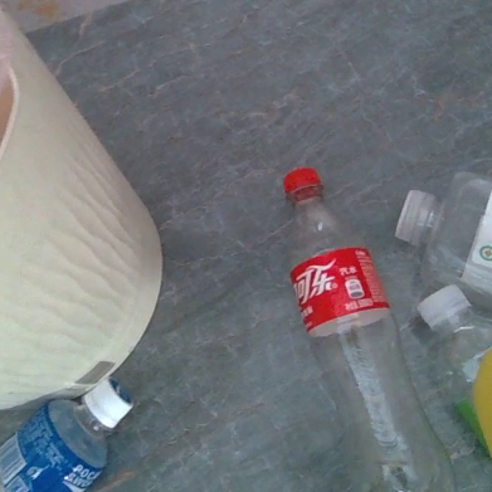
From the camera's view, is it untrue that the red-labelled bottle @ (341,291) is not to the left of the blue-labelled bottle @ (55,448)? no
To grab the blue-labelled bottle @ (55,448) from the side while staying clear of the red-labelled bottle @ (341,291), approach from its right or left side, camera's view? left
